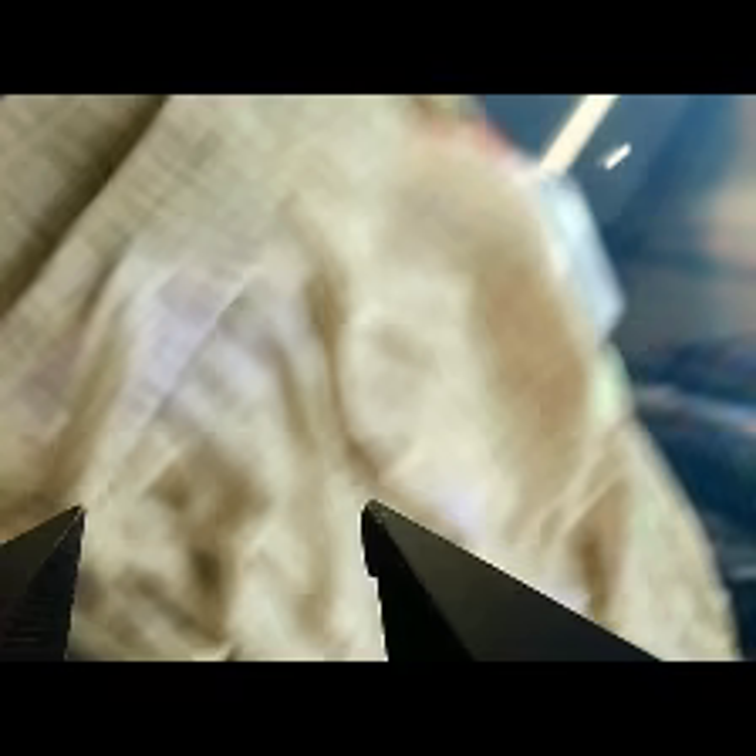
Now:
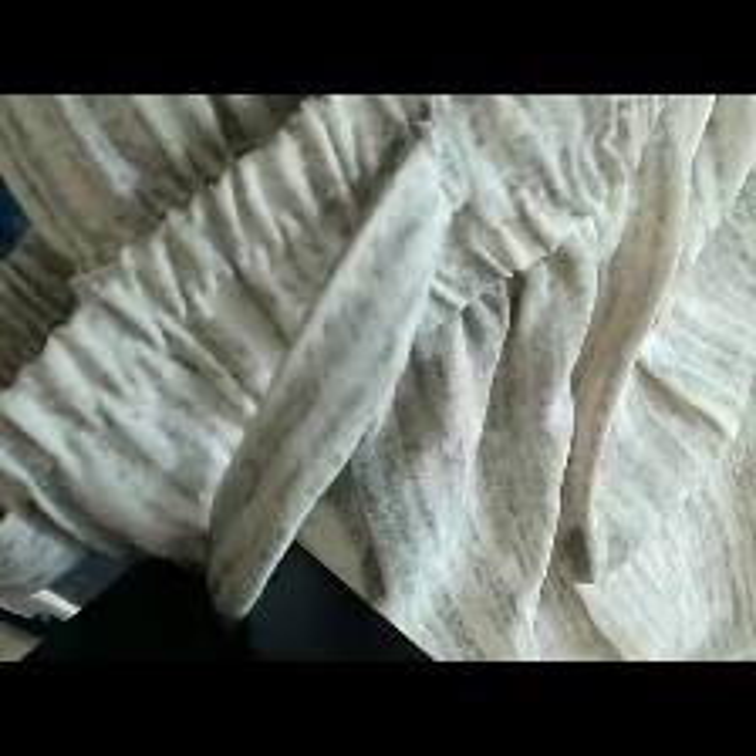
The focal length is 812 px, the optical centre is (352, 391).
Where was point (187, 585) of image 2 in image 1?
on the gripper
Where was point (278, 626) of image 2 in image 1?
on the gripper
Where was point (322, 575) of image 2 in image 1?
on the gripper
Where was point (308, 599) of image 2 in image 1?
on the gripper
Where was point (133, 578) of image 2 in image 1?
on the gripper
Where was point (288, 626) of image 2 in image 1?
on the gripper
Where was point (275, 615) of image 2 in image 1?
on the gripper
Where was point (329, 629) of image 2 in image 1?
on the gripper
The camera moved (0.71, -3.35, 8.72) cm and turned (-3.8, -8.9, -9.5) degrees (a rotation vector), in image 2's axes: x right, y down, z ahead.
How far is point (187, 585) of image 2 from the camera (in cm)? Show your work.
Match in image 1: it moves with the camera, so can't triangulate
Estimated depth ≈ 12.0 cm
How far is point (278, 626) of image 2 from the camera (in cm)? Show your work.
Match in image 1: it moves with the camera, so can't triangulate
Estimated depth ≈ 10.9 cm
